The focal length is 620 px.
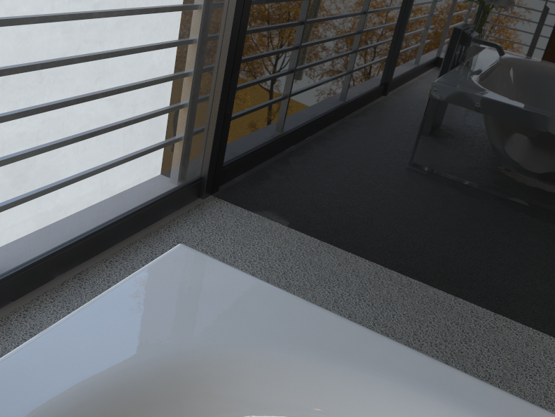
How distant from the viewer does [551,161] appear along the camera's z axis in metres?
2.05

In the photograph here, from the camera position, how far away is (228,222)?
8.26 feet

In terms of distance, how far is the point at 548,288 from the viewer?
219cm

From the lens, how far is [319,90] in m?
2.33

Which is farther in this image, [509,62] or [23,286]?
[509,62]

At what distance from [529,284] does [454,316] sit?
283 mm

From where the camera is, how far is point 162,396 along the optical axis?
96 centimetres

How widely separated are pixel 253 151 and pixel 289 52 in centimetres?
44

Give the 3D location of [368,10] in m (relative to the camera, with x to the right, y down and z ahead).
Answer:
(0.32, -0.69, 2.15)

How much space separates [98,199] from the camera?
3.53 m

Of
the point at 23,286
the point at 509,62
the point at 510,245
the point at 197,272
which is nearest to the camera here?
the point at 197,272

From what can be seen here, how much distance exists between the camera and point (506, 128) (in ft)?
6.82

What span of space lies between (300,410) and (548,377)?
51.6 inches

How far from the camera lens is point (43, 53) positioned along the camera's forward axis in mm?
3058

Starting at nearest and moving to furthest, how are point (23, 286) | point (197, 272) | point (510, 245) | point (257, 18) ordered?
point (197, 272), point (23, 286), point (510, 245), point (257, 18)

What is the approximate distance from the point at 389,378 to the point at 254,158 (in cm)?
159

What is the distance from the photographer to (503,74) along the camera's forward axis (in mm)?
2028

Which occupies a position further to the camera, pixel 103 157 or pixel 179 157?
pixel 179 157

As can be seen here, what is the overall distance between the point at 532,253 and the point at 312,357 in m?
1.38

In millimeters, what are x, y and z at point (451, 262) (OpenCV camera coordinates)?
(642, 197, 2317)

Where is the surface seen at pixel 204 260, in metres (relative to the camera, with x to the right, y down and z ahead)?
(-0.15, 0.11, 1.28)

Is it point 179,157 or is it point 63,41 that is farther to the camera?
point 179,157

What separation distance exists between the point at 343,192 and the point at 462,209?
45 centimetres
